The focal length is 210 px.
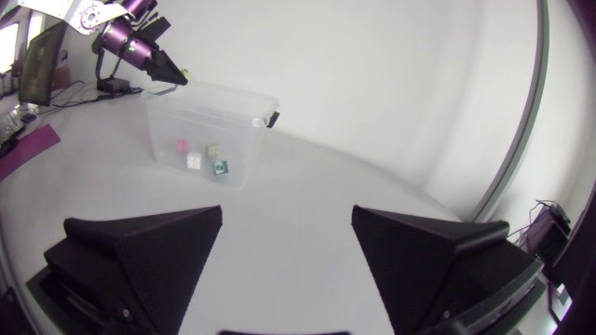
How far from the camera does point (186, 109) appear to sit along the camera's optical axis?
34.2 centimetres

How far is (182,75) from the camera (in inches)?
13.17

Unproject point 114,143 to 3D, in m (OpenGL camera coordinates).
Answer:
(-0.505, 0.038, -0.455)

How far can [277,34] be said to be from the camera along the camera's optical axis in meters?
0.657

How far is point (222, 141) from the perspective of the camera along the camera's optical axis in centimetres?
38.2

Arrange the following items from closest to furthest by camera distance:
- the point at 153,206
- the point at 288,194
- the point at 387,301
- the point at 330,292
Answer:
1. the point at 387,301
2. the point at 330,292
3. the point at 153,206
4. the point at 288,194

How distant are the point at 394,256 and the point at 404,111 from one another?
71.4cm

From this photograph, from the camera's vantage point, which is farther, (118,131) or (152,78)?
(118,131)

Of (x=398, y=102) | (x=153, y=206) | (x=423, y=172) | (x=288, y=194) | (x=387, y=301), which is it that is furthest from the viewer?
(x=423, y=172)

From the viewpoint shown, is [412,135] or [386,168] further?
[386,168]

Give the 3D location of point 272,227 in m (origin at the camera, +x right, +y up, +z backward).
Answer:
(-0.032, -0.132, -0.380)

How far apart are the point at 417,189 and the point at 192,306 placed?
29.43 inches

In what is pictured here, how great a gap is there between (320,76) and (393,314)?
0.712m

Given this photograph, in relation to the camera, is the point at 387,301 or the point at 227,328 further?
the point at 227,328

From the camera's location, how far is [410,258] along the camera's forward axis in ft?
0.197

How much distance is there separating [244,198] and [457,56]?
2.690 feet

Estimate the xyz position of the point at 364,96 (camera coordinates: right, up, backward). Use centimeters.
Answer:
(25.6, 20.7, -67.3)

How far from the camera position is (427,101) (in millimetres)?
612

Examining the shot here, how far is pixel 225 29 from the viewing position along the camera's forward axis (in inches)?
27.05

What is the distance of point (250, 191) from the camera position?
458mm

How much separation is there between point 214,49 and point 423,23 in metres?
0.784

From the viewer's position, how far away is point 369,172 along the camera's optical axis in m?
0.677

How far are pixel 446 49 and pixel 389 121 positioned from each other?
354mm
